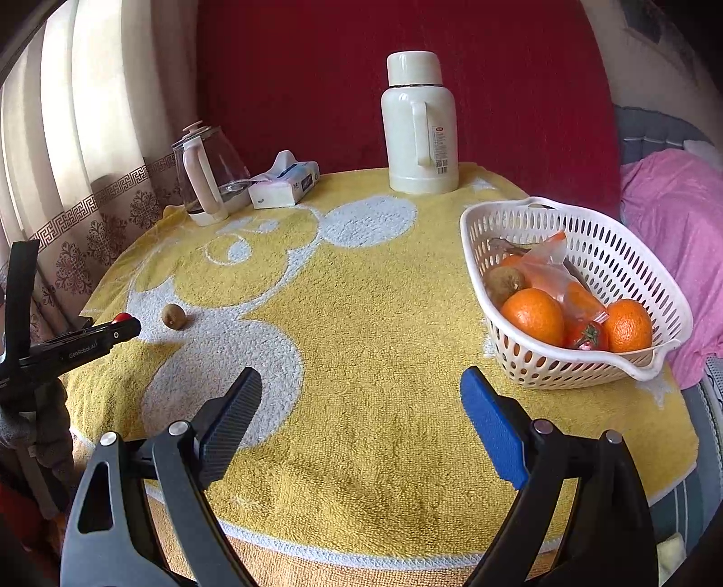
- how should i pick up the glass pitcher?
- take it by its handle and keep it gentle, since the glass could break.
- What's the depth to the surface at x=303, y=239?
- Approximately 34.8cm.
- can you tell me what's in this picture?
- a table covered with a yellow and white towel holds a white basket of oranges and other produce, a white thermos, a glass pitcher and a tissue box, with gripper jaws in the foreground.
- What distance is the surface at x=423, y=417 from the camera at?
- Approximately 15.0cm.
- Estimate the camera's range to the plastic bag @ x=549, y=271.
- Approximately 14.2cm.
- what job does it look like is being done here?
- sorting or picking up produce
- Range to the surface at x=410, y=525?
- Approximately 9.9cm.
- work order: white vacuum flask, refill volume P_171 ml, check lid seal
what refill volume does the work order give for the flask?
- the refill volume is P_171 ml.
